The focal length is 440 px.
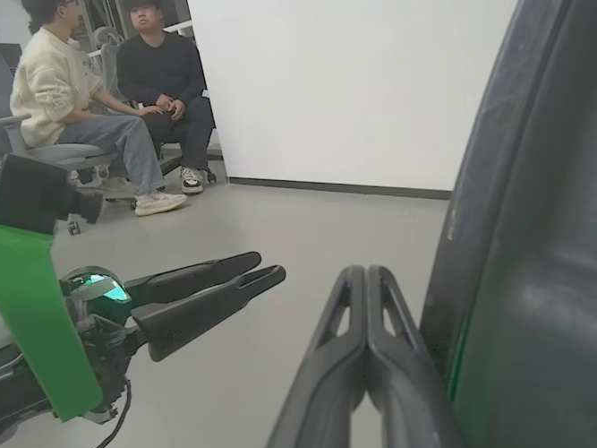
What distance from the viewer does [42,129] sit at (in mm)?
2190

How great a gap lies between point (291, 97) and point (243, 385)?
1.657m

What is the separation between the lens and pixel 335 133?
2.209 m

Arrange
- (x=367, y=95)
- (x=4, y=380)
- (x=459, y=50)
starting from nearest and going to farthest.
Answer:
(x=4, y=380)
(x=459, y=50)
(x=367, y=95)

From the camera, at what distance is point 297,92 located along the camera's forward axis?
2.281m

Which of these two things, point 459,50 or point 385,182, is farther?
point 385,182

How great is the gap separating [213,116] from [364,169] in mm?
1130

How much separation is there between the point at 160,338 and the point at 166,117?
2.717 m

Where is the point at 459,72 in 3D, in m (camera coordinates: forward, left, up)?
(1.715, -0.631, 0.602)

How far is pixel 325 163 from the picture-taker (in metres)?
2.314

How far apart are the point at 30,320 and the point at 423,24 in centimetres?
185.7

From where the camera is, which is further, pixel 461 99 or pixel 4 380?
pixel 461 99

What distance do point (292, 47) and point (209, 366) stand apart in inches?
64.86

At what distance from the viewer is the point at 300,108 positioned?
2.311m

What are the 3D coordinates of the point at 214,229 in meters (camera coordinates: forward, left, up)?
(2.163, 0.401, -0.029)

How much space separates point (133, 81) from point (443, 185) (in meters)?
1.924

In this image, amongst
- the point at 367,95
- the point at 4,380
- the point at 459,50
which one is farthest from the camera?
the point at 367,95

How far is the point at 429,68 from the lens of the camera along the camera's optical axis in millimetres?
1789

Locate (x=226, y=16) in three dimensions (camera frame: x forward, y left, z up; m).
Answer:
(2.423, 0.376, 1.087)

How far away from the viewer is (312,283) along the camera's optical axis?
144.7 centimetres

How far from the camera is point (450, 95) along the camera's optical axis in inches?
69.61

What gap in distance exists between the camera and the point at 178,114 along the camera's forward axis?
2802mm
